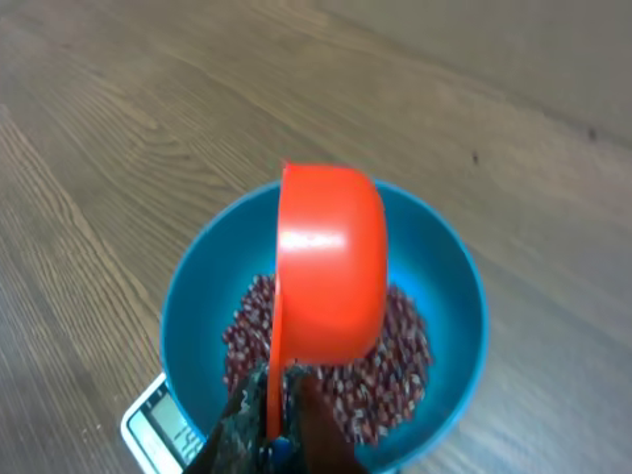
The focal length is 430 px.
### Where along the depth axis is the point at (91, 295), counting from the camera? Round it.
About 36 cm.

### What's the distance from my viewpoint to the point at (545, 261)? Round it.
About 33 cm.

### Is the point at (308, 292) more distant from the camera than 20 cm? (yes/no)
No.

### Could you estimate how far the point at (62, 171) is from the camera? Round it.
About 45 cm.

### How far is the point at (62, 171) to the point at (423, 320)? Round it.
About 41 cm.

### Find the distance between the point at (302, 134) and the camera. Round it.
About 43 cm.

